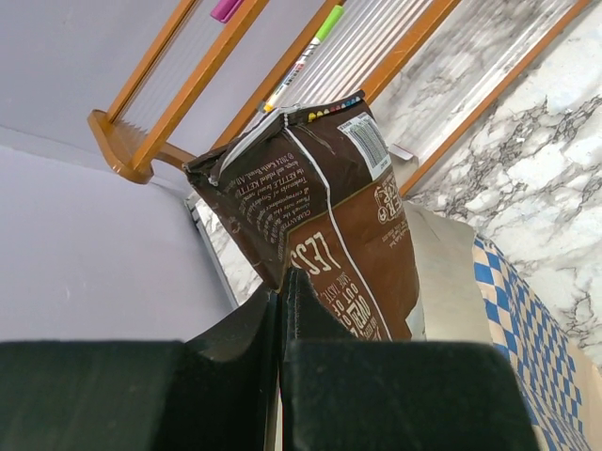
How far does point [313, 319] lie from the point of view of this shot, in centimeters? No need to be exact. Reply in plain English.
It's roughly 9 centimetres from the lens.

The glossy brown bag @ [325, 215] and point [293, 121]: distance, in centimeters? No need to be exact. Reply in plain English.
My estimate is 4 centimetres.

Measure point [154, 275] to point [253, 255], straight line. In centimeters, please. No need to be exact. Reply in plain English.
Roughly 46 centimetres in a straight line.

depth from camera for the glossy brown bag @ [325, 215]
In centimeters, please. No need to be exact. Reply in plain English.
The depth is 17 centimetres.

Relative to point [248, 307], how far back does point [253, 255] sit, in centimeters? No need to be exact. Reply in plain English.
About 4 centimetres further away.

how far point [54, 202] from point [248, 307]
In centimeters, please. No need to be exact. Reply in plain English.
Best guess: 51 centimetres.

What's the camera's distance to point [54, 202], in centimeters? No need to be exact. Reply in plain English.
49 centimetres.

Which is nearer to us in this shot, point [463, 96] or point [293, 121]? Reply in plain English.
Point [293, 121] is the nearer one.

